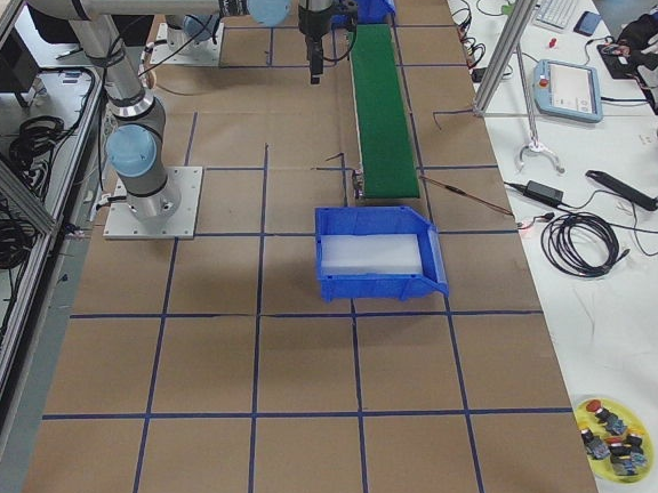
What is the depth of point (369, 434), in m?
0.923
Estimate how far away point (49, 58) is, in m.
2.808
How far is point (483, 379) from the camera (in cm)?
97.8
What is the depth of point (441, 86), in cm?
148.0
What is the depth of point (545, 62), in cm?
161.6
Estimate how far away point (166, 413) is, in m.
0.951
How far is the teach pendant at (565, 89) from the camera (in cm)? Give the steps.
Edge pixels: (532, 83), (598, 95)
Actual size ≈ 23.0 cm
Size in the image = √((598 − 532)² + (95 − 83)²) = 67 px
Focal length ≈ 420 px
Depth = focal length × actual size ÷ size in the image = 420 × 23.0 ÷ 67 = 144.2 cm
